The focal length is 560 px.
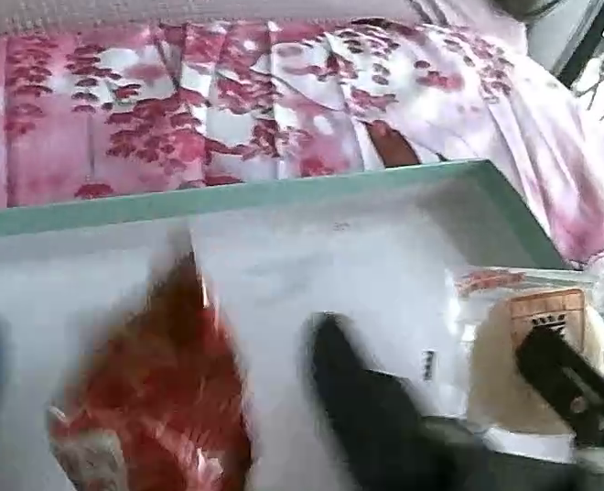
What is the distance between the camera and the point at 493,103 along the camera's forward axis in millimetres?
413

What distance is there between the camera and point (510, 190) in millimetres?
298

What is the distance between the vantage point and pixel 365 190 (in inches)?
10.59

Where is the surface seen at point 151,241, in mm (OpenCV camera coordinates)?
(-61, -1, 222)

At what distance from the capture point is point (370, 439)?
8.6 cm

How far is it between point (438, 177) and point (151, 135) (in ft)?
0.495

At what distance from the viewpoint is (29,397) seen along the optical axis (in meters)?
0.172

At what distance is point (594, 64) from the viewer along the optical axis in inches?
52.88

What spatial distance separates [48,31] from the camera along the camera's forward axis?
0.300 m

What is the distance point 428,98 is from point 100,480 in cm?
34.7

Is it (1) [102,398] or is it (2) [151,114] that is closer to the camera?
(1) [102,398]

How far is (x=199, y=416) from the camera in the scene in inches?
3.71

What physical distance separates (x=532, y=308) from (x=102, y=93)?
229mm

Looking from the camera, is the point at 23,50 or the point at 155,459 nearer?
the point at 155,459

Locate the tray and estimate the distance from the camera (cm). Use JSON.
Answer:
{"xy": [501, 194], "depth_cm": 30.2}

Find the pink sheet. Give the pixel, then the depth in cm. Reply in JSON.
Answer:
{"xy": [152, 107], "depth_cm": 27.8}

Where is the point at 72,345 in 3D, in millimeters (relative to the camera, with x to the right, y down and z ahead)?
(-81, 38, 190)

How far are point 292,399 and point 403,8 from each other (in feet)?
1.335

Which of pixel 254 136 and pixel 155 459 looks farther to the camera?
pixel 254 136
